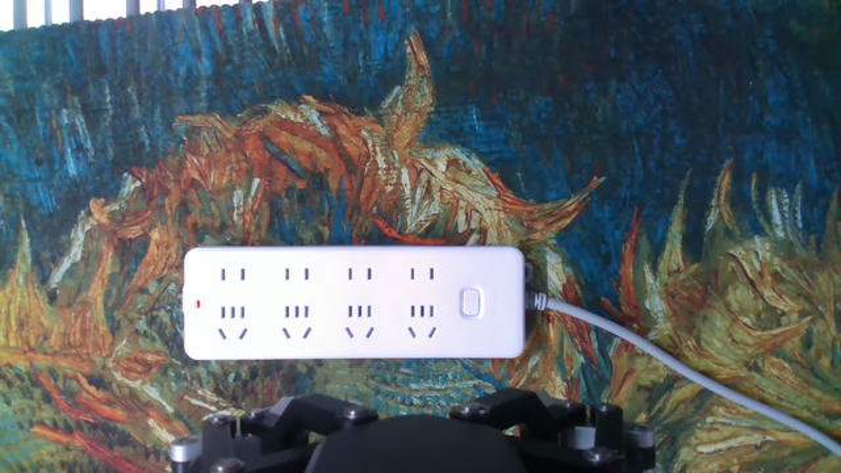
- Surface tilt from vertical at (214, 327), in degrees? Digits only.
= 88
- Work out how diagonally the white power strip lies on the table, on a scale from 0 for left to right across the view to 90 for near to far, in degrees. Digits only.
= 0
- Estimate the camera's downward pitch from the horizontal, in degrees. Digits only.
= 89
